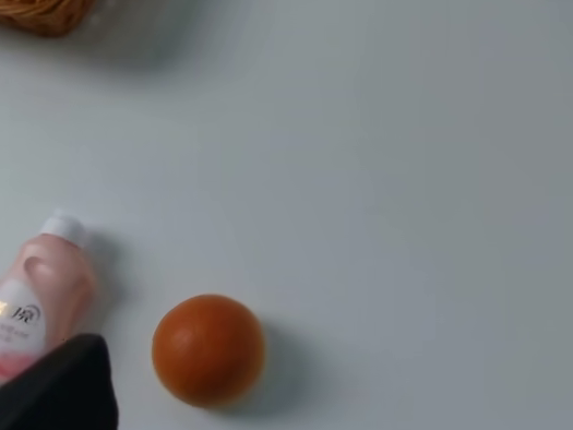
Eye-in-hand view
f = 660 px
Q: What's the distance from the claw tips to the bottle (centimeters)? Just the number.
A: 33.9
